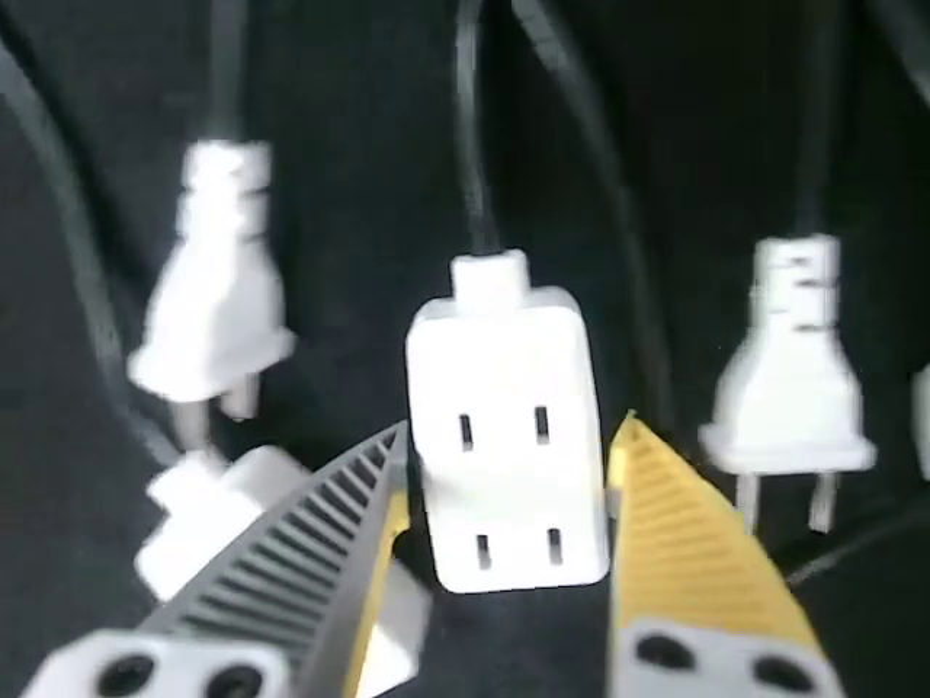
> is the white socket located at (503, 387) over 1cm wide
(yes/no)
yes
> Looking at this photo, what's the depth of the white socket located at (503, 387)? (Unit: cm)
about 11.0cm
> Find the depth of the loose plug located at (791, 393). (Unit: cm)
about 10.5cm
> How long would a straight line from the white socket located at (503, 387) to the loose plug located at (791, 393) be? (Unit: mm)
about 45mm
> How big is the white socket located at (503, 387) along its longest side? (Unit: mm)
about 59mm
